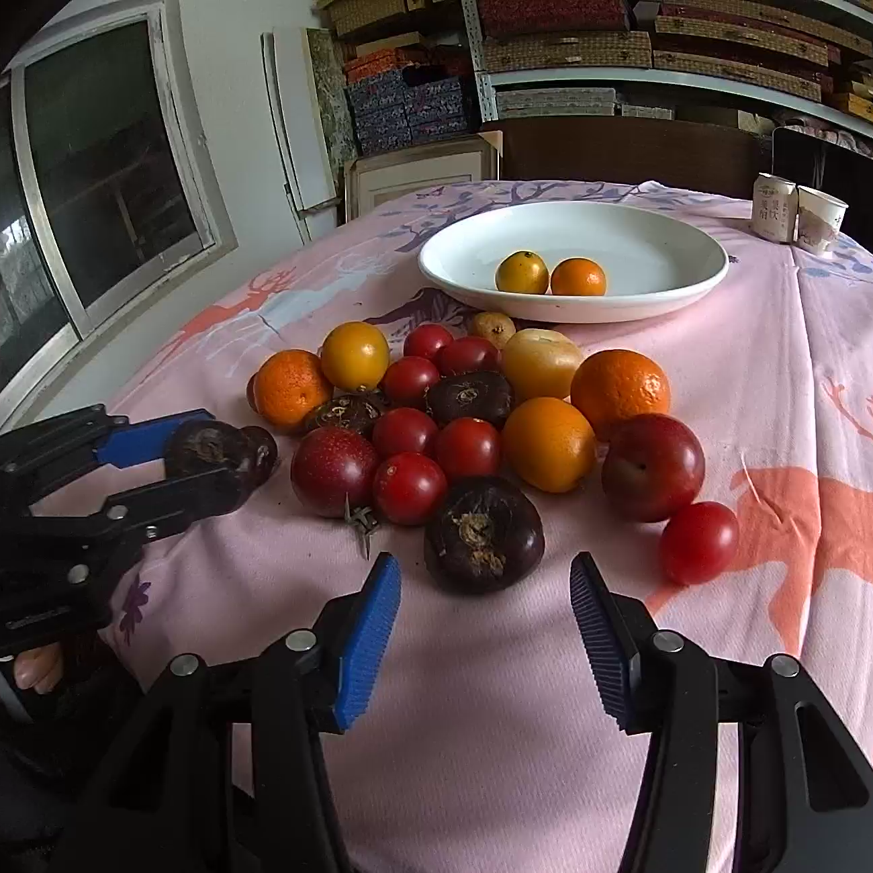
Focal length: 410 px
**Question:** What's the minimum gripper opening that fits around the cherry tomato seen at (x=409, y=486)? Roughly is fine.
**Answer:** 0.03 metres

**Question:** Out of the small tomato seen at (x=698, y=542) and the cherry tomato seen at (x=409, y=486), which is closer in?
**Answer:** The small tomato

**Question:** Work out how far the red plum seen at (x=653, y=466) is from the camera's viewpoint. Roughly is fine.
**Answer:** 0.14 metres

